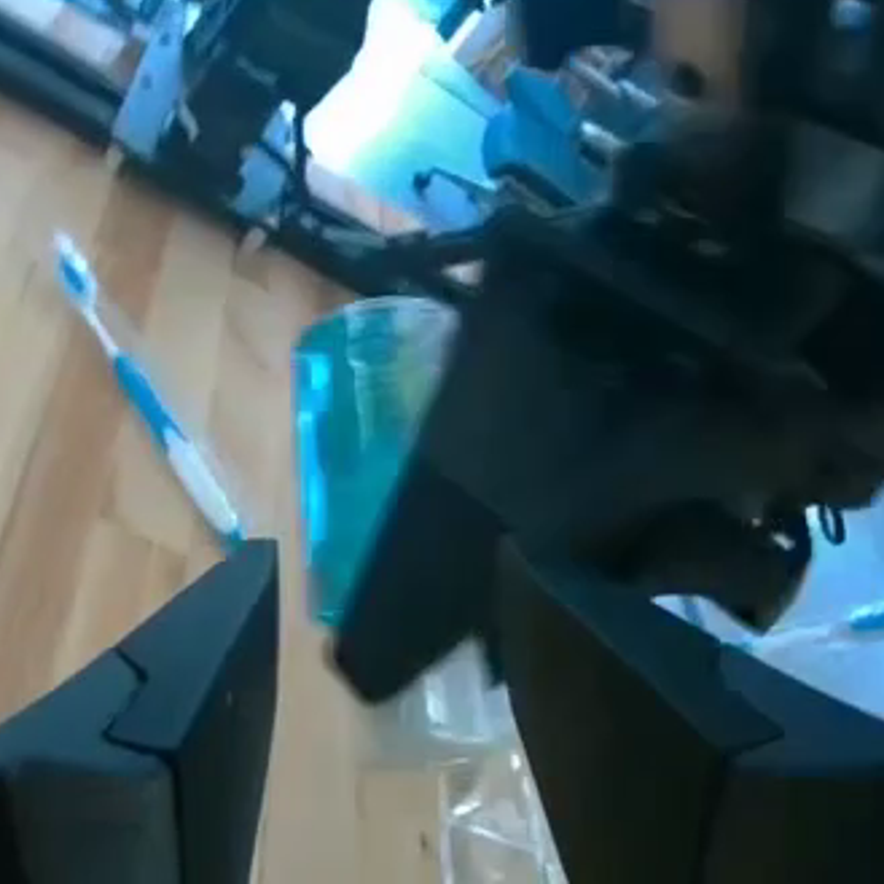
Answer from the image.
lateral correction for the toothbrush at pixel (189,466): left
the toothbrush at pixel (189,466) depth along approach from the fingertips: 28.4 cm
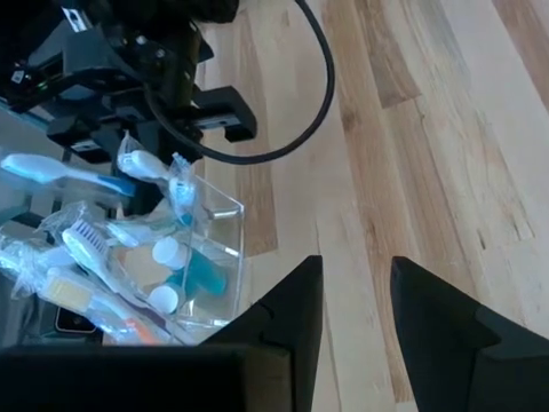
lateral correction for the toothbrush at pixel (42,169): left
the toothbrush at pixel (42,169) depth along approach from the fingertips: 12.7 cm
